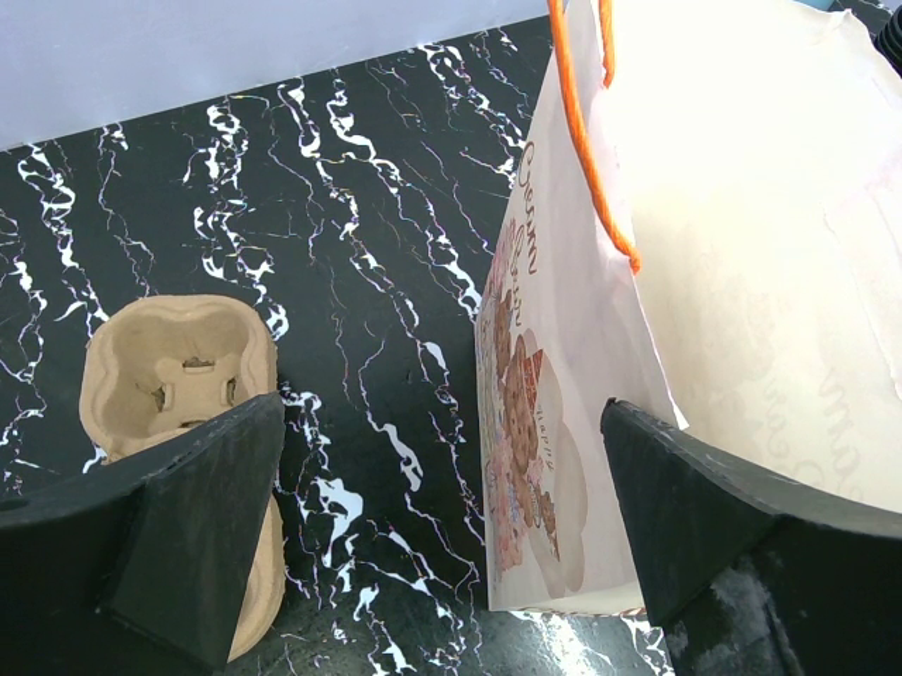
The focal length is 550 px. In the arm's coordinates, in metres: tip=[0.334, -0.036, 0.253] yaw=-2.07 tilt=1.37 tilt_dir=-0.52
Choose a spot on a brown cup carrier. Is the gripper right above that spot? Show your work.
Brown cup carrier: pixel (174, 359)
Spot straight below the gripper: (422, 550)
Error right in the image ≈ -0.174 m
Error up in the image ≈ 0.114 m
Image right, in the arm's axes = (cos(yaw), sin(yaw)) = (cos(-2.07), sin(-2.07)) = (-0.479, -0.878)
Image up, in the arm's axes = (-sin(yaw), cos(yaw)) = (0.878, -0.479)
Move = error right × image right + error up × image up = -0.174 × (-0.479, -0.878) + 0.114 × (0.878, -0.479) = (0.183, 0.098) m
New position = tip + move = (0.334, -0.036) + (0.183, 0.098) = (0.517, 0.062) m
Length of the move = √(0.183² + 0.098²) = 0.208 m
Lined up (within 0.02 m)? 0.208 ≥ 0.02, so no
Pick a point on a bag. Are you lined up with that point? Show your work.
Bag: pixel (656, 154)
Spot straight below the gripper: (422, 550)
Error right in the image ≈ 0.101 m
Error up in the image ≈ 0.151 m
Image right, in the arm's axes = (cos(yaw), sin(yaw)) = (cos(-2.07), sin(-2.07)) = (-0.479, -0.878)
Image up, in the arm's axes = (-sin(yaw), cos(yaw)) = (0.878, -0.479)
Move = error right × image right + error up × image up = 0.101 × (-0.479, -0.878) + 0.151 × (0.878, -0.479) = (0.084, -0.161) m
New position = tip + move = (0.334, -0.036) + (0.084, -0.161) = (0.418, -0.197) m
Length of the move = √(0.084² + (-0.161)²) = 0.182 m
Lined up (within 0.02 m)? 0.182 ≥ 0.02, so no
